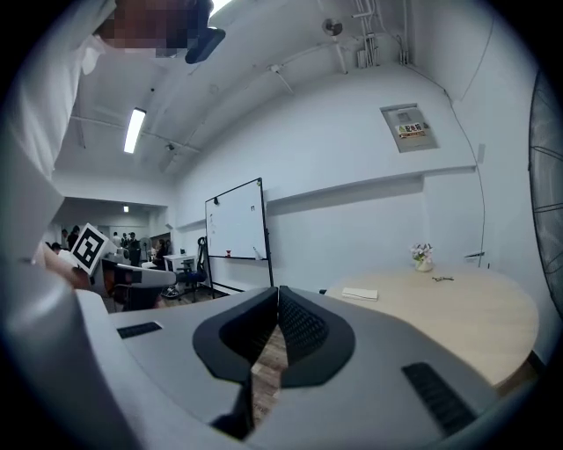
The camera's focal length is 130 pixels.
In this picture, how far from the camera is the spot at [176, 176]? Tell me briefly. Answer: The distance between the lens and the spot at [176, 176] is 320 cm.
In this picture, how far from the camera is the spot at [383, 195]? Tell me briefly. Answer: The distance between the lens and the spot at [383, 195] is 107 cm.
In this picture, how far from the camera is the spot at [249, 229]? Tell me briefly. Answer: The distance between the lens and the spot at [249, 229] is 147 cm.
